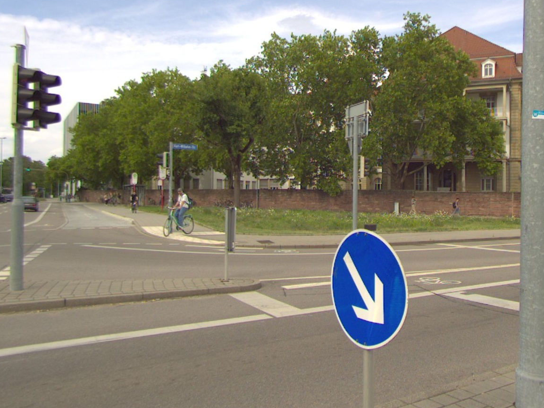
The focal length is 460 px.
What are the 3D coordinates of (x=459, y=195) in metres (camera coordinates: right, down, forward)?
(17.92, -0.74, 42.48)

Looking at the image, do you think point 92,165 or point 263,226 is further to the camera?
point 92,165

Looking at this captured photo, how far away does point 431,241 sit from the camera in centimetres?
1681

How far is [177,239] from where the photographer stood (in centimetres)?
1618

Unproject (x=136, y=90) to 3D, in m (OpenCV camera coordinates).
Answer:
(-18.52, -15.19, 66.98)

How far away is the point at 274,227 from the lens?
19621 millimetres

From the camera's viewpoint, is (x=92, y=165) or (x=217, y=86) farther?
(x=92, y=165)

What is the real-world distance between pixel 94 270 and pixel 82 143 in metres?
62.9

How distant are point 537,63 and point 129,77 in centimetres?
7497

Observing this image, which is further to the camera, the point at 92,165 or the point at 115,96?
the point at 92,165

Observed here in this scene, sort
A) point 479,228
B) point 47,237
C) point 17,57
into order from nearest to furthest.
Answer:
point 17,57 < point 47,237 < point 479,228

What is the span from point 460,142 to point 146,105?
41850 millimetres

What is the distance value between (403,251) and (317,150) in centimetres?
3574

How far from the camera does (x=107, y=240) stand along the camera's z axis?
1532 centimetres

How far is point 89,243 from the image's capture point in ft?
46.9

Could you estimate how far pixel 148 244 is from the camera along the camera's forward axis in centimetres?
1475

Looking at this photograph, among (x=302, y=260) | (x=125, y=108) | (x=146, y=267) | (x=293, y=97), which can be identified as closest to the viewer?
(x=146, y=267)

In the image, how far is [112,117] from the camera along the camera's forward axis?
216 ft

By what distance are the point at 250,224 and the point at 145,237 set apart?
5.66 m

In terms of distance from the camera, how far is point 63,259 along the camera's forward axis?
36.6ft

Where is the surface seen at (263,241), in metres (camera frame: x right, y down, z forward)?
(-0.25, 1.25, 16.14)

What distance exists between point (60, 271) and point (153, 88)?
5594 centimetres

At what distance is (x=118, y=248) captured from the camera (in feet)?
43.7
